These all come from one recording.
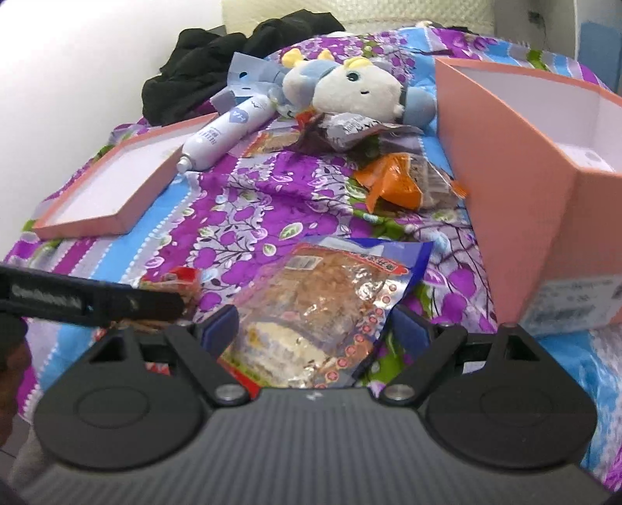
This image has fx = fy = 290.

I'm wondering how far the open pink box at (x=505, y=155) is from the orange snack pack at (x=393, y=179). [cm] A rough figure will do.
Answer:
11 cm
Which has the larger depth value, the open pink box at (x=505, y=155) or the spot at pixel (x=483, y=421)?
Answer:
the open pink box at (x=505, y=155)
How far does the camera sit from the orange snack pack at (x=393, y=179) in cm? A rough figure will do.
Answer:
24 cm
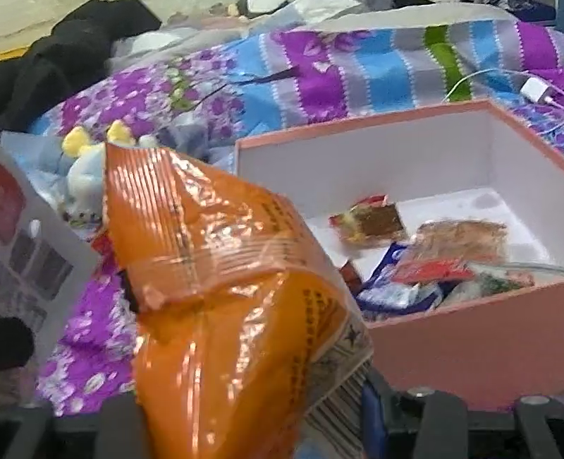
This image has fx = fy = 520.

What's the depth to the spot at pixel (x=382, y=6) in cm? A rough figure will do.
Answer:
138 cm
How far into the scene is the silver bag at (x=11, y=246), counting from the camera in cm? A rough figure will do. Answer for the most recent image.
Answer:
18 cm
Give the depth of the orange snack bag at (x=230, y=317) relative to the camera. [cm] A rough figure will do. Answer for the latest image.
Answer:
10 cm
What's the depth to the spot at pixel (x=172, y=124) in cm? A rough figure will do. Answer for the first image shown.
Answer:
62 cm
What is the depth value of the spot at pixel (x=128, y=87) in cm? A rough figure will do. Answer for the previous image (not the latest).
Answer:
129 cm
